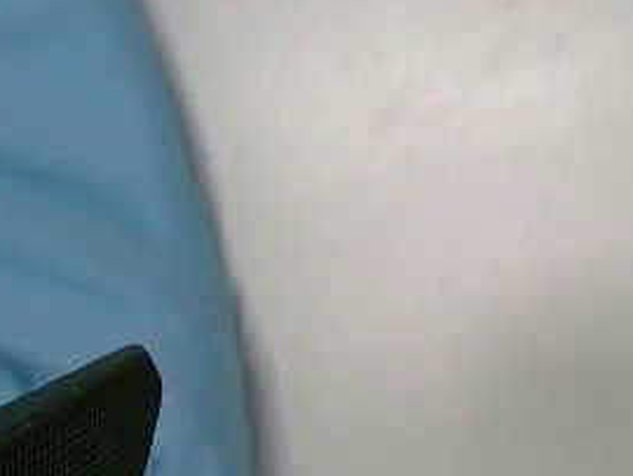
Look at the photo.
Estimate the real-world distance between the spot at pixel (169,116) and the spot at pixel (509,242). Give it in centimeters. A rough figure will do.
16cm.
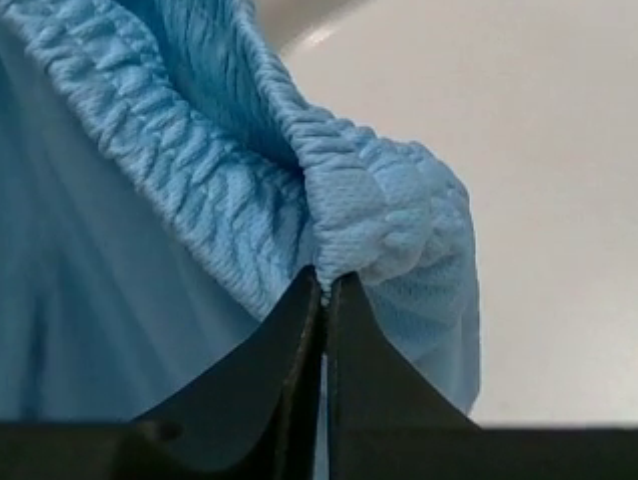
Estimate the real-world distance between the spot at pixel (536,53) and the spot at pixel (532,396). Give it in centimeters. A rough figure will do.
36cm.
